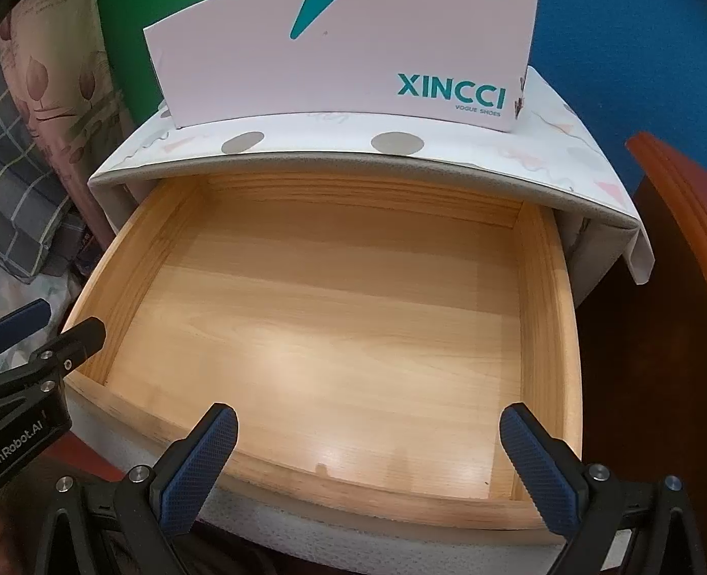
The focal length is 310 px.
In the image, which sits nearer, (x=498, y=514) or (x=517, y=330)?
(x=498, y=514)

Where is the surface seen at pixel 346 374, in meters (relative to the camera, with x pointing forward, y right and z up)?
(0.237, -0.006, -0.067)

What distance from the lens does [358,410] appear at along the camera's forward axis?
0.220 m

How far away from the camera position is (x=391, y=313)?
264 millimetres

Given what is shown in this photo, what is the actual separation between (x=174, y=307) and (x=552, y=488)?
1.090 ft

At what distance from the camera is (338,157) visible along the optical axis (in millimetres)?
166

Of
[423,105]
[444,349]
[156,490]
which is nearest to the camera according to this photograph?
[156,490]

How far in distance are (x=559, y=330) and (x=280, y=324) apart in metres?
0.221

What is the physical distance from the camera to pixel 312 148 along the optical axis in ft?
0.559

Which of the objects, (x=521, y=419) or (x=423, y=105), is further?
(x=423, y=105)

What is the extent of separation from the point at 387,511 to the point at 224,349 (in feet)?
0.633

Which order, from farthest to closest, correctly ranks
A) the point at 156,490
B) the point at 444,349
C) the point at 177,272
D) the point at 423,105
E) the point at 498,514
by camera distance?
the point at 177,272 → the point at 444,349 → the point at 423,105 → the point at 498,514 → the point at 156,490

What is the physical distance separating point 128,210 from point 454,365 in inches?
14.62

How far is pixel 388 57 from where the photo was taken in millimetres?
154

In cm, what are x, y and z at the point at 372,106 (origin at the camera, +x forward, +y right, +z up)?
(18.6, 1.1, 12.3)

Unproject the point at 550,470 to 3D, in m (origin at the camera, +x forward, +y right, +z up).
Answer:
(0.059, 0.052, -0.047)

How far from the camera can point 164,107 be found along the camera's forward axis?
291 mm

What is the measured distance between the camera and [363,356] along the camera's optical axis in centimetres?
24.4

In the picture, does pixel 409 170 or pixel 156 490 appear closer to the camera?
pixel 156 490

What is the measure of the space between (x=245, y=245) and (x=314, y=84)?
0.193 meters

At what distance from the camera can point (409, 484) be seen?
7.32 inches

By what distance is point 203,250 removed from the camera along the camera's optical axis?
328mm

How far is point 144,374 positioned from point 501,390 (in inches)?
12.76
